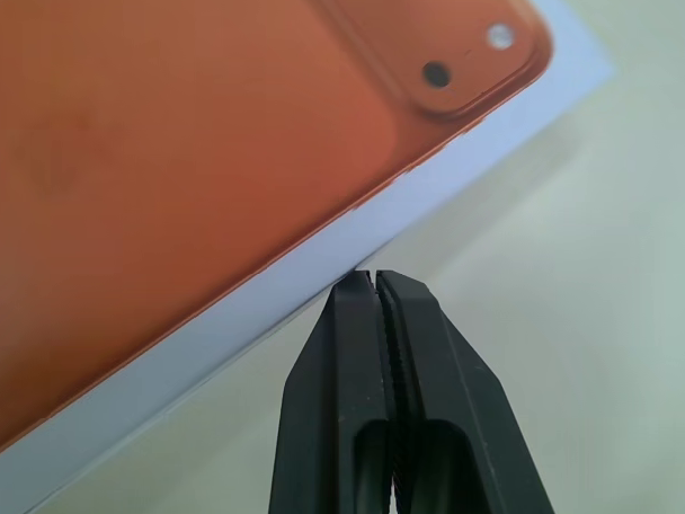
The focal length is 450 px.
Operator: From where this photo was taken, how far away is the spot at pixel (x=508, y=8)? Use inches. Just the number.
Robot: 4.2
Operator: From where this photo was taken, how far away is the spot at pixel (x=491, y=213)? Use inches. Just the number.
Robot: 5.5
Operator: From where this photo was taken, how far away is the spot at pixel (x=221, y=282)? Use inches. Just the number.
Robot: 3.7
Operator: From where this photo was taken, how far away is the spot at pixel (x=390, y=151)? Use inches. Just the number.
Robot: 4.2
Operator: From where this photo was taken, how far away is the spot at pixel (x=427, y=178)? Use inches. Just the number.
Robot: 3.7
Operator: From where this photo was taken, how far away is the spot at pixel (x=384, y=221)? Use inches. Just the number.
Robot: 3.6
